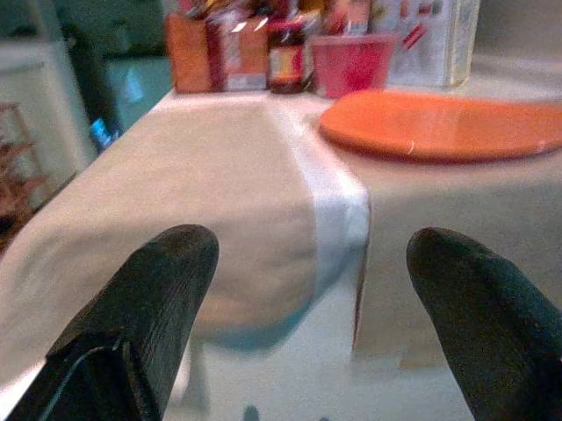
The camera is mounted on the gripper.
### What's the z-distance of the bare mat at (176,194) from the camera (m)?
0.244

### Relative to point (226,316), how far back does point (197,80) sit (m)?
0.345

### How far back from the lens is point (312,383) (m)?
0.336

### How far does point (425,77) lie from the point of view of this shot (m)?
0.567

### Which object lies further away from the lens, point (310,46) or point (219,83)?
point (219,83)

